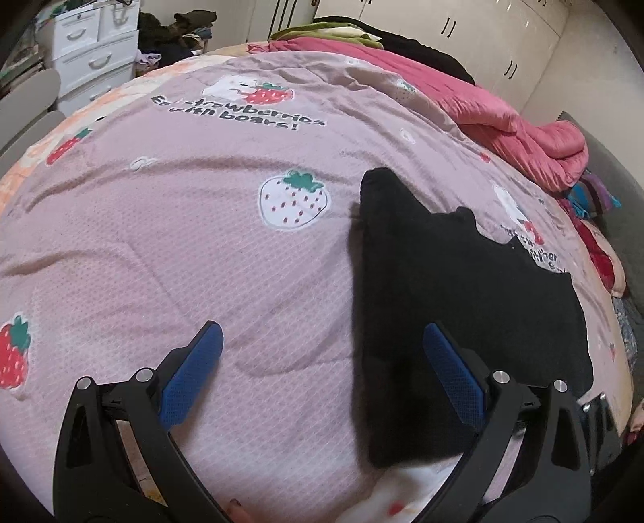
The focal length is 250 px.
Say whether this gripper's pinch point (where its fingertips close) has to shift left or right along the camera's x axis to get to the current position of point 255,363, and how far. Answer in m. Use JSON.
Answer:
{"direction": "left", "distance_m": 0.036}

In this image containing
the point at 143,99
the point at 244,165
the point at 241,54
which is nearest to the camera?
the point at 244,165

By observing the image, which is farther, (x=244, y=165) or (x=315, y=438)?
(x=244, y=165)

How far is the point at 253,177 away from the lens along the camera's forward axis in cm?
20.5

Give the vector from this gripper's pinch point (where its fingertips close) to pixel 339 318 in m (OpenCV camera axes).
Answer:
(0.012, 0.005, 0.023)

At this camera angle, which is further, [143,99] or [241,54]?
[241,54]

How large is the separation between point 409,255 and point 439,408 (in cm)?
10.6

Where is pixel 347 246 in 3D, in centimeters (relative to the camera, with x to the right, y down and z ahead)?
(1.9, -0.7, 19.1)

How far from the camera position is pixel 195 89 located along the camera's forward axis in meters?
0.30

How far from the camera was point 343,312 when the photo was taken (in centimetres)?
15.6

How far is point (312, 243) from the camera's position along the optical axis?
18.2 centimetres

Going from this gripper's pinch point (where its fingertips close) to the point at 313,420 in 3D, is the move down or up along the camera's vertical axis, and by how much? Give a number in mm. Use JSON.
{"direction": "down", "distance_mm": 53}

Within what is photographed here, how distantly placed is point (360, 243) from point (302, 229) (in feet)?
0.15

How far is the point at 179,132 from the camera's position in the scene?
0.710 ft

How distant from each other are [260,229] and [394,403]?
0.474 feet

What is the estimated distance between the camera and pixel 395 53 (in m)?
0.64

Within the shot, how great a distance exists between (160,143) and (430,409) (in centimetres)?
31.7

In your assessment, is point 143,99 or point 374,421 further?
point 143,99

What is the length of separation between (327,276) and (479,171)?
479 mm

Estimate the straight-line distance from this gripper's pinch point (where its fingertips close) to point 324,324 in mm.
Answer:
18

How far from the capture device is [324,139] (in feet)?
0.92

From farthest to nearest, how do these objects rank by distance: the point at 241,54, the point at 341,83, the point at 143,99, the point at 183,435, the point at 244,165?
the point at 241,54 → the point at 341,83 → the point at 143,99 → the point at 244,165 → the point at 183,435

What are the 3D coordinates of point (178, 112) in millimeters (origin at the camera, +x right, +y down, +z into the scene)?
(-187, -187, 244)

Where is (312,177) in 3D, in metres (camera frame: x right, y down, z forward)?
(-0.009, -0.075, 0.230)

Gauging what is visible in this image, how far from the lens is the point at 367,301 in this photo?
156 mm

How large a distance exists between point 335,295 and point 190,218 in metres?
0.12

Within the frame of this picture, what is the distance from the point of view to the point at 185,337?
0.388ft
